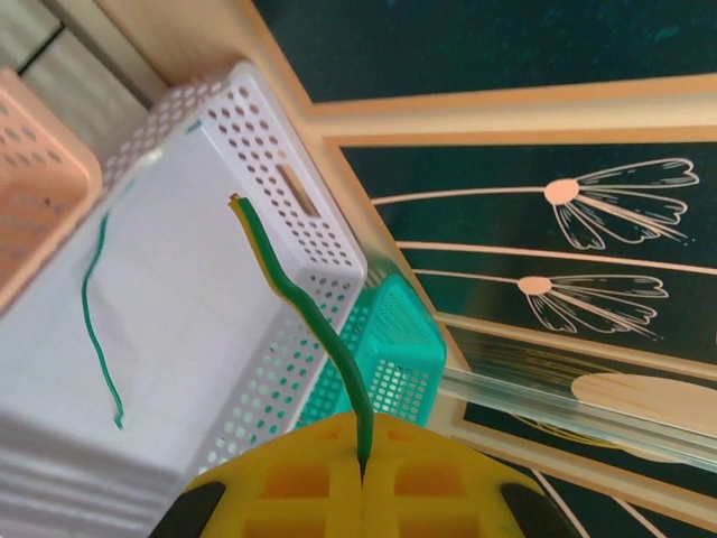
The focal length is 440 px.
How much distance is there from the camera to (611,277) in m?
0.374

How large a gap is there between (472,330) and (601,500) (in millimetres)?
335

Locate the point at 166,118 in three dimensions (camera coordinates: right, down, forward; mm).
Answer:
(-130, -105, 301)

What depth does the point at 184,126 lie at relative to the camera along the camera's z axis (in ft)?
0.883

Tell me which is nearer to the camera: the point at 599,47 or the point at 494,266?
the point at 599,47

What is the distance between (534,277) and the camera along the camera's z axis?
0.421 m

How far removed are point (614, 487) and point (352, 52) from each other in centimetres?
71.1

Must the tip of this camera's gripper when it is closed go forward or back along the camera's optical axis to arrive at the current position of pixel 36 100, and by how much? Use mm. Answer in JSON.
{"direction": "forward", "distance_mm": 110}

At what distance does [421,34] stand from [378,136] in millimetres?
94

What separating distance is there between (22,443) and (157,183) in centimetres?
20.1

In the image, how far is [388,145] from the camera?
33.2cm

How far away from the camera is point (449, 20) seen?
0.227 m

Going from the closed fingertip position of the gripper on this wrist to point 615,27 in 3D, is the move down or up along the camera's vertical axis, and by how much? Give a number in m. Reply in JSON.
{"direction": "up", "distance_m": 0.146}

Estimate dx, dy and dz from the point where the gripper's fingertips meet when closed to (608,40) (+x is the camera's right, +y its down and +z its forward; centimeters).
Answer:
(11.8, -14.3, 11.3)

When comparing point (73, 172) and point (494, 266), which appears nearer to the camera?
point (73, 172)

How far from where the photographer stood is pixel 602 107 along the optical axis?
238 millimetres

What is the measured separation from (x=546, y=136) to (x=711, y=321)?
0.248m

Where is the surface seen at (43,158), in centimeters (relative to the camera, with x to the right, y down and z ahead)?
(-16.5, -5.9, 23.0)

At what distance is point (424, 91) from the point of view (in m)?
0.274

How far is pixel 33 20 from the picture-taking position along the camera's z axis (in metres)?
0.267

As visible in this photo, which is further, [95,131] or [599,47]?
[95,131]

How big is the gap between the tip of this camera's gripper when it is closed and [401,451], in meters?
0.022

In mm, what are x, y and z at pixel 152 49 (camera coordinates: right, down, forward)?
(-153, -166, 329)

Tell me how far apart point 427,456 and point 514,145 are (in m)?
0.258

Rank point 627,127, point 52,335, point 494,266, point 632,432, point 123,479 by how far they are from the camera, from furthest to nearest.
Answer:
1. point 632,432
2. point 494,266
3. point 123,479
4. point 52,335
5. point 627,127

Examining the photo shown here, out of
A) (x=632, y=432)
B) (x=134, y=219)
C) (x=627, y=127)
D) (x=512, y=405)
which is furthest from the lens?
(x=512, y=405)

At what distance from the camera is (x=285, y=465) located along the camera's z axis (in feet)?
0.233
